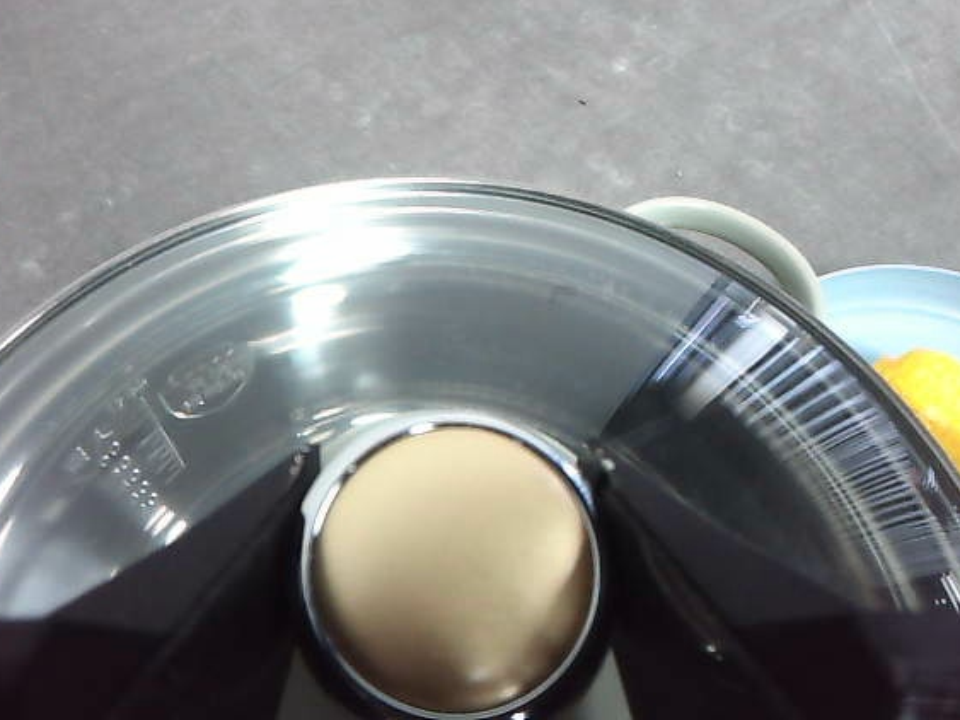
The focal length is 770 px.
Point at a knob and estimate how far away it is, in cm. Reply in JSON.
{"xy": [452, 569], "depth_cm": 9.6}
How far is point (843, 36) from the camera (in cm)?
46.7
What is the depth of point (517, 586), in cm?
9.5
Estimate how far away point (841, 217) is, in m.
0.392
